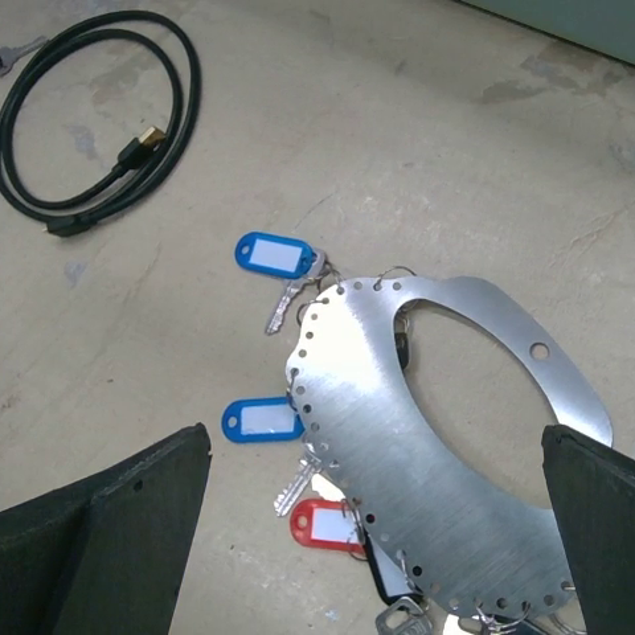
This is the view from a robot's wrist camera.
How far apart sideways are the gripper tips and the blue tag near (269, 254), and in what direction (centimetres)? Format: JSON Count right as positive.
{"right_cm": -6.1}

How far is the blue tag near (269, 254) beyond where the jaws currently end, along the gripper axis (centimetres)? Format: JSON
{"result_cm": 16.2}

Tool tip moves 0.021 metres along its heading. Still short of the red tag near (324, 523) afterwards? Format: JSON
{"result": true}

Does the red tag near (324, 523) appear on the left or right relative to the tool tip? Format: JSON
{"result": "left"}

